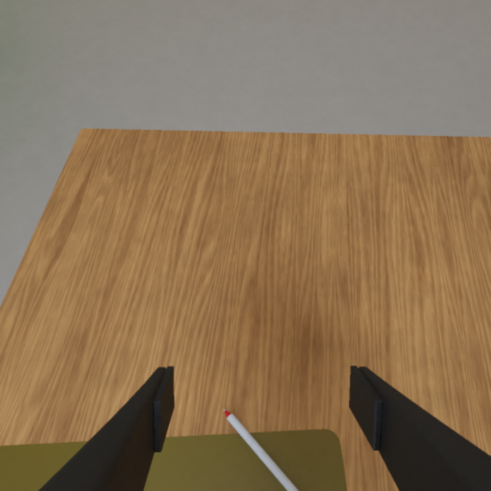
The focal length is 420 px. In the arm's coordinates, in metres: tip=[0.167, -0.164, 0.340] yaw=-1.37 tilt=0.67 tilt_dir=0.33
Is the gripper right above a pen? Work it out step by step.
Pen: pixel (260, 452)
Going straight down, the gripper lands at: (274, 462)
Error right in the picture ≈ -0.013 m
Error up in the picture ≈ 0.009 m
Picture right, in the arm's axes = (cos(yaw), sin(yaw)) = (cos(-1.37), sin(-1.37)) = (0.199, -0.980)
Picture up, in the arm's axes = (-sin(yaw), cos(yaw)) = (0.980, 0.199)
Move = error right × picture right + error up × picture up = -0.013 × (0.199, -0.980) + 0.009 × (0.980, 0.199) = (0.006, 0.015) m
New position = tip + move = (0.167, -0.164) + (0.006, 0.015) = (0.173, -0.149) m
Distance to move = √(0.006² + 0.015²) = 0.016 m
Lined up (within 0.02 m)? 0.016 < 0.02, so yes
